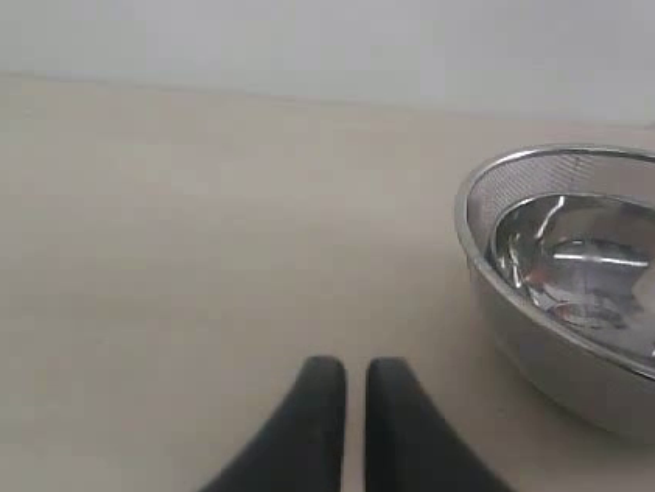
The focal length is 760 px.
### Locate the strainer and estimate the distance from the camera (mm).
(618,393), 308 mm

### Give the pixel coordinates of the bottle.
There isn't a bottle in this view.

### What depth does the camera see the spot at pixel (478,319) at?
About 428 mm

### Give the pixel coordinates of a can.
The camera can't see the can from here.

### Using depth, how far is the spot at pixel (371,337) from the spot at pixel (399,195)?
About 161 mm

